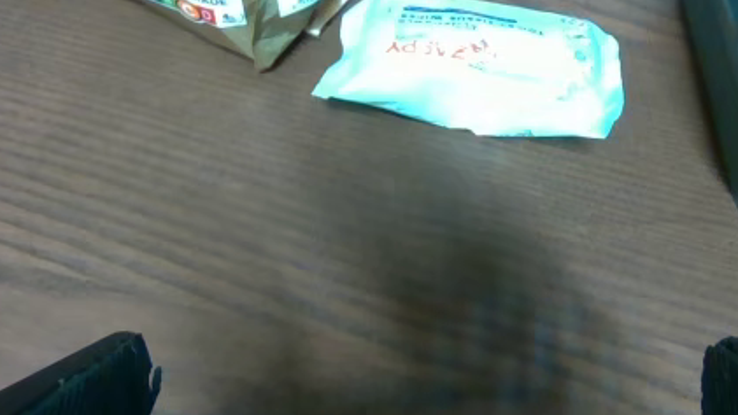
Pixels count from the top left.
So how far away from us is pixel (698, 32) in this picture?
0.266 m.
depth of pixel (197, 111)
0.247 m.
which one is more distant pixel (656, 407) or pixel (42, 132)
Pixel (42, 132).
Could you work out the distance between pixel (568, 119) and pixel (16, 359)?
0.212 m.
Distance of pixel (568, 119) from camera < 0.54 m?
Yes.
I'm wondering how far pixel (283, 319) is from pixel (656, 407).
0.131 m.
